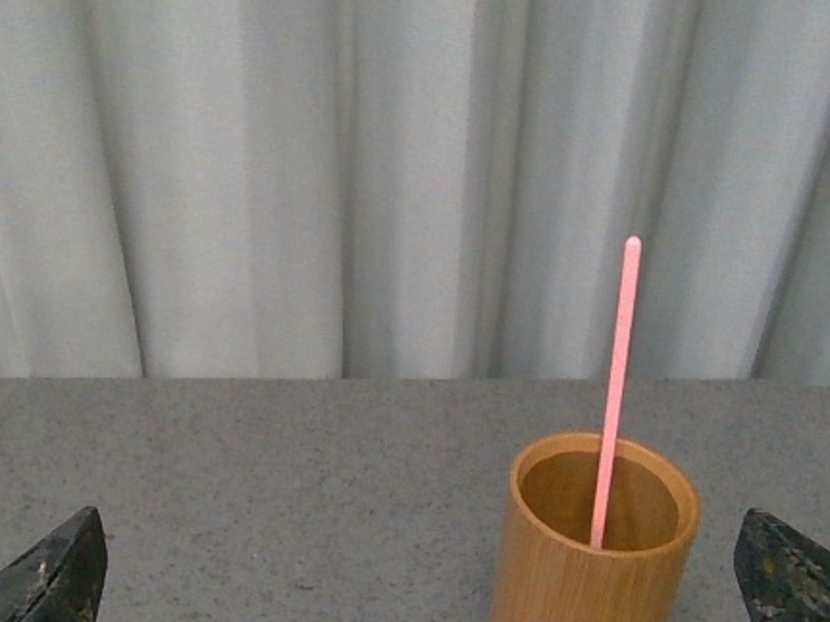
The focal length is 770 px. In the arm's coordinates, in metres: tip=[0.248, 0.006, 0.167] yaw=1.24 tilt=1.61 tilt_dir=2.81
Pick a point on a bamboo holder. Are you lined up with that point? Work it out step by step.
Bamboo holder: at (580, 611)
Going straight down, the gripper lands: below the image
Error right in the image ≈ 0.087 m
Error up in the image ≈ 0.158 m
Image right, in the arm's axes = (cos(yaw), sin(yaw)) = (cos(1.24), sin(1.24)) = (0.325, 0.946)
Image up, in the arm's axes = (-sin(yaw), cos(yaw)) = (-0.946, 0.325)
Move = error right × image right + error up × image up = 0.087 × (0.325, 0.946) + 0.158 × (-0.946, 0.325) = (-0.121, 0.134) m
Target = tip + move = (0.248, 0.006) + (-0.121, 0.134) = (0.127, 0.140) m
Length of the move = √((-0.121)² + 0.134²) = 0.181 m
Lined up (within 0.02 m)? 0.181 ≥ 0.02, so no
